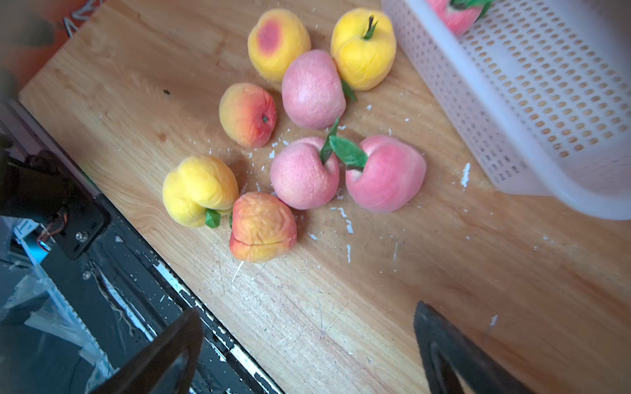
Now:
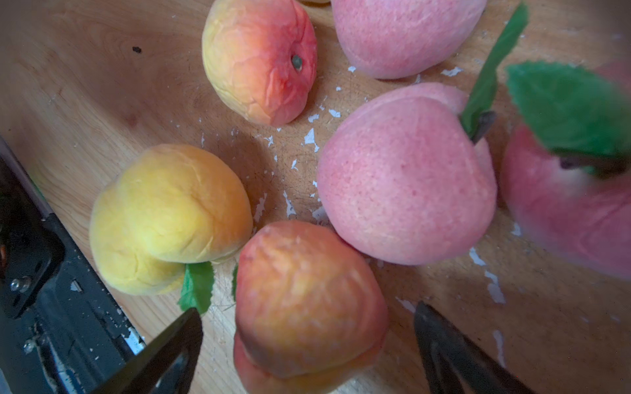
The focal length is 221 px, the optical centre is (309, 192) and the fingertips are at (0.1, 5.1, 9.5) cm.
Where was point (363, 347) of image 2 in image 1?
[283, 237]
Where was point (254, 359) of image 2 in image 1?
[239, 238]
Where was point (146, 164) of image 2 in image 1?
[193, 162]
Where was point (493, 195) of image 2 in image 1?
[330, 179]
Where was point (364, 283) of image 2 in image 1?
[285, 214]
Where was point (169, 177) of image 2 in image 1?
[204, 168]
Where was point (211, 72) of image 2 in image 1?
[223, 121]
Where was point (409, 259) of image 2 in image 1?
[300, 203]
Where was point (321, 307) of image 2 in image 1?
[266, 217]
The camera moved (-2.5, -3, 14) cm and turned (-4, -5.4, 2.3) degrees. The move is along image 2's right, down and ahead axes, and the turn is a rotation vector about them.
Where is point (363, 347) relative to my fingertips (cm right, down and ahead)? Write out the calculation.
Same point in image 1: (283, 237)
Lens distortion: small
Corrected for the turn = (283, 237) rotated by (4, 5.4, -2.3) degrees = (306, 221)
Disparity in y = 221 − 347 = -126 px
Pixels from centre = 221 − 192 = 29 px
Depth = (focal length × move down − pixels from centre × move ahead) ÷ disparity = (221 × (-3) − 29 × 14) ÷ (-126) = (-663 − 406) ÷ (-126) = -1069 ÷ (-126) = 8.5 cm
Right of the camera ≈ 2.1 cm
Down from the camera ≈ 5.6 cm
Offset = (right, down, depth) − fingertips = (2.1, 5.6, 8.5) − (0.1, 5.1, 9.5) = (2.0, 0.5, -1.0) cm
Would the fingertips close on that exact spot? maybe
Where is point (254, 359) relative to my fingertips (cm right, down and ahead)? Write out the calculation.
Same point in image 1: (239, 238)
Lens distortion: small
Corrected for the turn = (239, 238) rotated by (4, 5.4, -2.3) degrees = (264, 223)
Disparity in y = 223 − 359 = -136 px
Pixels from centre = 223 − 192 = 31 px
Depth = (focal length × move down − pixels from centre × move ahead) ÷ disparity = (221 × (-3) − 31 × 14) ÷ (-136) = (-663 − 434) ÷ (-136) = -1097 ÷ (-136) = 8.1 cm
Right of the camera ≈ -2.0 cm
Down from the camera ≈ 5.7 cm
Offset = (right, down, depth) − fingertips = (-2.0, 5.7, 8.1) − (0.1, 5.1, 9.5) = (-2.1, 0.6, -1.4) cm
Would the fingertips close on that exact spot? maybe
